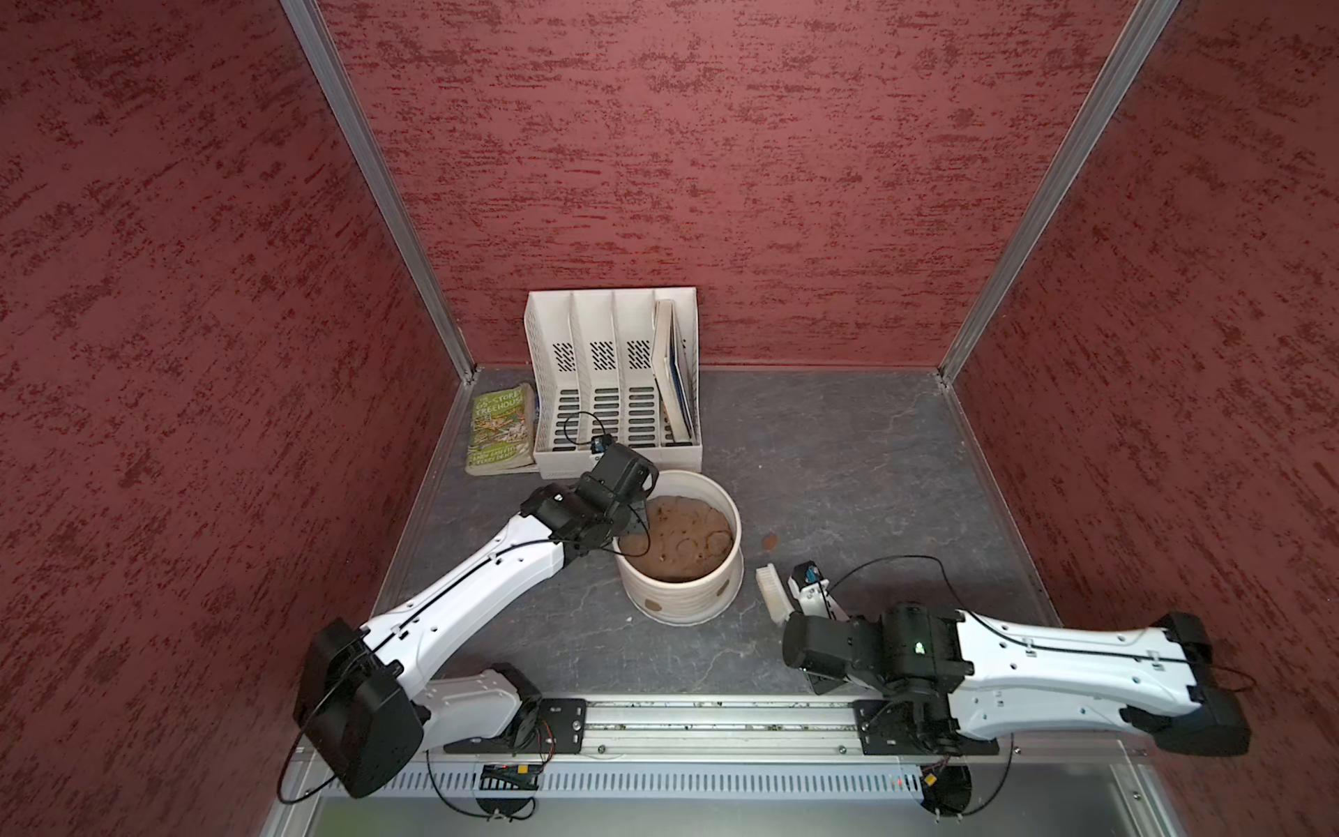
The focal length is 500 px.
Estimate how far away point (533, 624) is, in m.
0.855
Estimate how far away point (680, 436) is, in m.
1.083
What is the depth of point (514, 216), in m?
0.966
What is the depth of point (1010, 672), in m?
0.458
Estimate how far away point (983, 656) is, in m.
0.466
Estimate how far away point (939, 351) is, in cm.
123.8
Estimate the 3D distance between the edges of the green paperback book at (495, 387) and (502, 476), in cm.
21.9
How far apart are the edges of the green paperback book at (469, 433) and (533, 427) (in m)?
0.138
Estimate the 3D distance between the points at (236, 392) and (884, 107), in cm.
101.4
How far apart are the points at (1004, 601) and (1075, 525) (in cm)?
17.8
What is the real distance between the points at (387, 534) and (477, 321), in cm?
49.9
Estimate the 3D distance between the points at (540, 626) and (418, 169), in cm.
82.9
